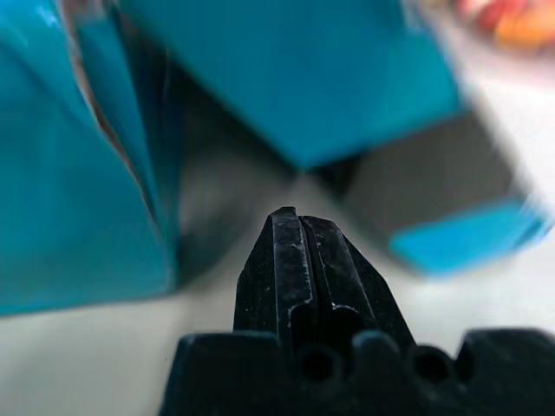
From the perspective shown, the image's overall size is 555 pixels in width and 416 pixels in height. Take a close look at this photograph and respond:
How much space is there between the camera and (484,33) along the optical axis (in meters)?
0.261

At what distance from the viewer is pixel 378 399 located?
4.9cm

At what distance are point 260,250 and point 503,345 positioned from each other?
0.155 feet

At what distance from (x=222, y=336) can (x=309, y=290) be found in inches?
0.69

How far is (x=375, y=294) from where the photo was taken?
6.8cm

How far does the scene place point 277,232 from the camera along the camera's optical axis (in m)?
0.080

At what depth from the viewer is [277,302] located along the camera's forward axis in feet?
0.204

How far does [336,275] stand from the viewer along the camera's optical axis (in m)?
0.070

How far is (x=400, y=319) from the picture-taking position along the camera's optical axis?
0.063 meters

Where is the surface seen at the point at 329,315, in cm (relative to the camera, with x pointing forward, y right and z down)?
(6.3, 1.0, 2.0)

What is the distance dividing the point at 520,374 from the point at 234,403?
0.140ft

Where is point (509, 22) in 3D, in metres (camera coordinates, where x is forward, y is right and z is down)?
(0.254, 0.175, -0.137)

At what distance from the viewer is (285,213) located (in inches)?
3.51

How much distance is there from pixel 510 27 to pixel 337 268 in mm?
285

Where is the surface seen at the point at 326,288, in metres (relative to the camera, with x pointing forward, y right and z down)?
(0.067, 0.010, 0.016)

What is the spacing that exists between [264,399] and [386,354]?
0.021 meters

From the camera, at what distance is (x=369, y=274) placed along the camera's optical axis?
72 millimetres
